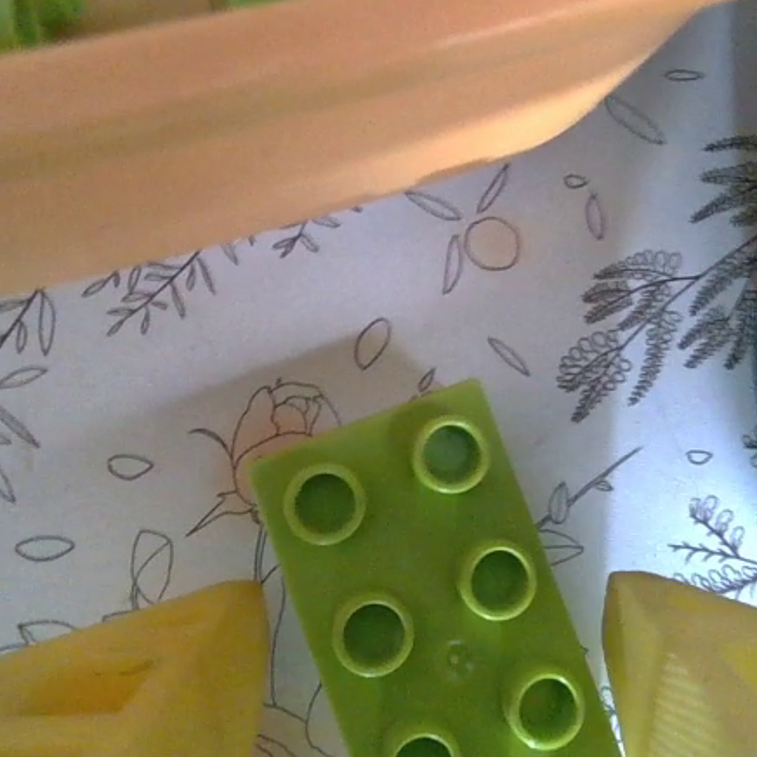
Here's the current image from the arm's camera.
Q: Calculate the end-effector-frame translation, excluding approach, that aligns the gripper with the point located at column 443, row 606. (Unit: centimetres) Roughly is fine. Reply in plain English.
A: The in-plane displacement between the gripper axis and the point located at column 443, row 606 amounts to 0 centimeters to the right and 1 centimeter up.
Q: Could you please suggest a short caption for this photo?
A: Toy brick between yellow gripper fingers
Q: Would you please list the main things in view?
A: A green toy brick, two yellow gripper fingers, part of an orange container and a white surface with line drawings of plants are in view.
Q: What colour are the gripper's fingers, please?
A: Yellow
